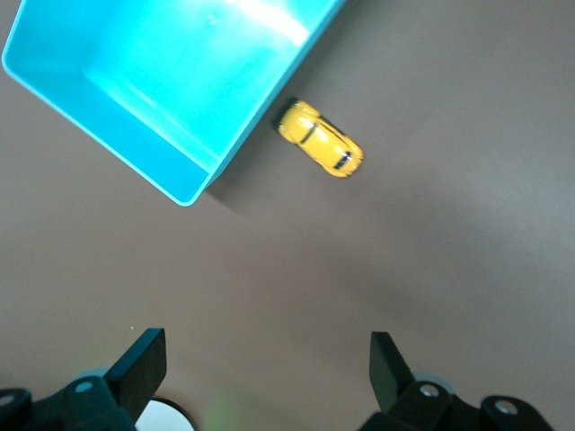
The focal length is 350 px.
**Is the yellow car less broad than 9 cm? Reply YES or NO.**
YES

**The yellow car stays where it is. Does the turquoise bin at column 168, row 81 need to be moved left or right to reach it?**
Right

